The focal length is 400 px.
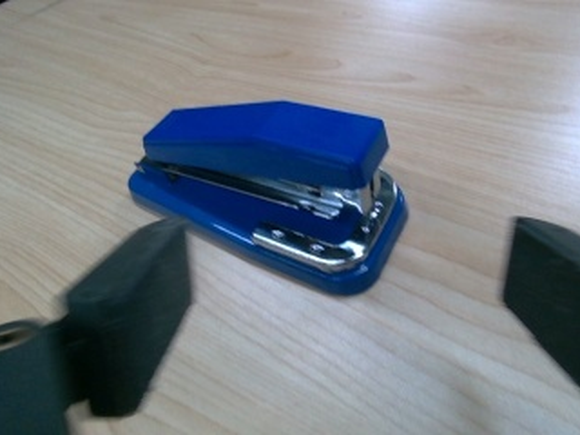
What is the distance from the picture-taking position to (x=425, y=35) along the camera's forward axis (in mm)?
260

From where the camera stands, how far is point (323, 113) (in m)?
0.137

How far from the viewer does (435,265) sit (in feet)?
0.502

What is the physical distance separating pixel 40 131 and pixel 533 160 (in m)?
0.295

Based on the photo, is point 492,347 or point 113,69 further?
point 113,69

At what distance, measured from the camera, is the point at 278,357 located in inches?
5.64

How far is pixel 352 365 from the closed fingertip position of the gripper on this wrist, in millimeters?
52

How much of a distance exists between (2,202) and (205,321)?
15.5 centimetres

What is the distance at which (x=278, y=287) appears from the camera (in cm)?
16.2

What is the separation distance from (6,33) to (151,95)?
23.3cm

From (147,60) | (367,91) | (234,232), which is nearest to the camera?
(234,232)

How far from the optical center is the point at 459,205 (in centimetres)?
16.9

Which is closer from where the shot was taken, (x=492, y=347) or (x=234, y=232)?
(x=492, y=347)

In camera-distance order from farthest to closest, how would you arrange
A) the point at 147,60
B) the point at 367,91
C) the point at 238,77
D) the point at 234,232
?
the point at 147,60
the point at 238,77
the point at 367,91
the point at 234,232

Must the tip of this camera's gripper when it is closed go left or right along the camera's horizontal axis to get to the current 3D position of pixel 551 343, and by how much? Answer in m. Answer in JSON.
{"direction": "right", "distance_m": 0.036}

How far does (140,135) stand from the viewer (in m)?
0.247

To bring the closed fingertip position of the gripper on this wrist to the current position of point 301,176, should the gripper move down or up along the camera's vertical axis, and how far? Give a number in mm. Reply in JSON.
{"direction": "up", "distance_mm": 20}

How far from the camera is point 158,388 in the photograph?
14.5cm

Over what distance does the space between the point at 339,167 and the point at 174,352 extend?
0.310 feet

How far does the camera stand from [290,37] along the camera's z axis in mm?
290

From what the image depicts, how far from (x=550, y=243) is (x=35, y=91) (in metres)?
0.351

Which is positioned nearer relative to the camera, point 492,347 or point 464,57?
point 492,347

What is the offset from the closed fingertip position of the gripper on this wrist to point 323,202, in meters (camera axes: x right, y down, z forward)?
(-0.003, -0.012, 0.042)

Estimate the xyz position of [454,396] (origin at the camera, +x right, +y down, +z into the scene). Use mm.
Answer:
(53, 58, 123)

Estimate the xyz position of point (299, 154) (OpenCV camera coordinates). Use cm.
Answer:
(0.4, -2.1, 12.9)

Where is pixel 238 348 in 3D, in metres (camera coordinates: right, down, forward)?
(-0.019, 0.049, 0.149)

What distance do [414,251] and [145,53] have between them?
267mm
